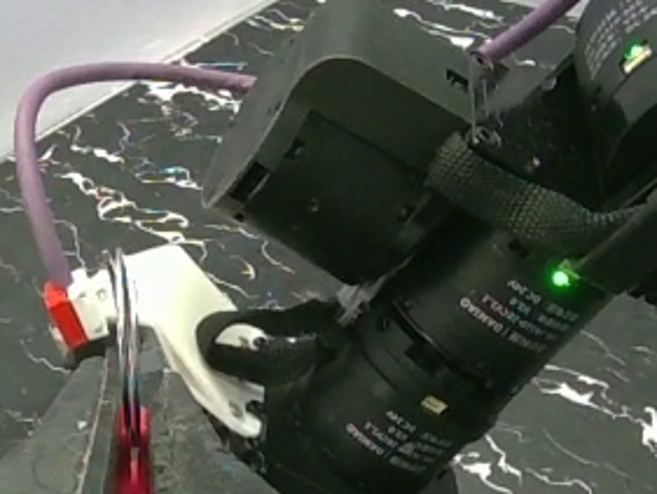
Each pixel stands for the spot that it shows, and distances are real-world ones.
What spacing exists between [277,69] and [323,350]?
0.307 feet

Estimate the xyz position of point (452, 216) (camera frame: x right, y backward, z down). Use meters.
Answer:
(0.034, -0.275, -0.009)

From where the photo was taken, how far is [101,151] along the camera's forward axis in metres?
0.706

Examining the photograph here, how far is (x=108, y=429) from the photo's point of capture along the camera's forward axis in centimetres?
10.8

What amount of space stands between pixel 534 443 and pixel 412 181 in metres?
0.244

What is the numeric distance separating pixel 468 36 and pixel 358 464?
21.44 inches

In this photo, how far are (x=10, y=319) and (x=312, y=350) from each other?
0.324m

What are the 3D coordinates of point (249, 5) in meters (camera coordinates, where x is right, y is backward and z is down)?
(-0.076, -0.870, -0.226)

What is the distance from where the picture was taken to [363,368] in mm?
291

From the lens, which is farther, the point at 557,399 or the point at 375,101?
the point at 557,399

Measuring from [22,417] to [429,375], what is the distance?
0.297 m

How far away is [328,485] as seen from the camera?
0.296 m

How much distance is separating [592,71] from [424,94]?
0.049m

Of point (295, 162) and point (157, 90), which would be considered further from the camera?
point (157, 90)

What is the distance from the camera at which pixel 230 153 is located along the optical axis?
0.267 metres

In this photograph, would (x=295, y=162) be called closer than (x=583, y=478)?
Yes

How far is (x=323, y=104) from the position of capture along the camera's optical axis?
242 mm

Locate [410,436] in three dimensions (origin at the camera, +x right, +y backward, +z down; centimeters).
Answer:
(2.4, -29.2, 5.8)

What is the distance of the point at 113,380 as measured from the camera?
12.9 centimetres

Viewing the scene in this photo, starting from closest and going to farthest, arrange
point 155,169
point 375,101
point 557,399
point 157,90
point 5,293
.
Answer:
point 375,101, point 557,399, point 5,293, point 155,169, point 157,90

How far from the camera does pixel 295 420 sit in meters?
0.305

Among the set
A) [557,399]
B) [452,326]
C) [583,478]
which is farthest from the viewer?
[557,399]

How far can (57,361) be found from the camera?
528 mm
